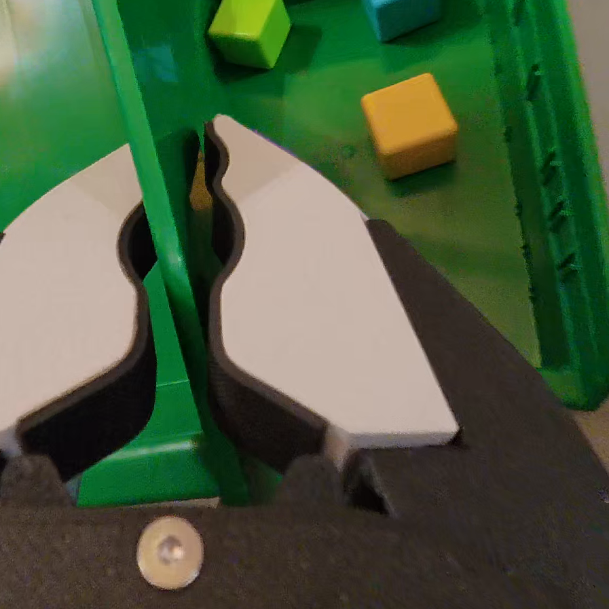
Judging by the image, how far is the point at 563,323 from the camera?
284 mm

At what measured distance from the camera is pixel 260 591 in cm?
5.5

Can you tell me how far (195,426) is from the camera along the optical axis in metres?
0.169

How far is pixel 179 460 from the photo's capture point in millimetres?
157

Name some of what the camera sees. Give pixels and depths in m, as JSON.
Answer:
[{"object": "lime cube", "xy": [250, 26], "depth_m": 0.347}, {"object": "yellow cube", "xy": [409, 125], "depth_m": 0.309}]

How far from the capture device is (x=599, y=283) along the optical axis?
0.236 meters

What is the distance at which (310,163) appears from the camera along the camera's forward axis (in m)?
0.367

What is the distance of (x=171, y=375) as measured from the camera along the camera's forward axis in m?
0.184

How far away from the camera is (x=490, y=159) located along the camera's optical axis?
0.341 m

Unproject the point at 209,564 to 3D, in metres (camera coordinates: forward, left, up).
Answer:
(0.055, 0.010, -0.023)
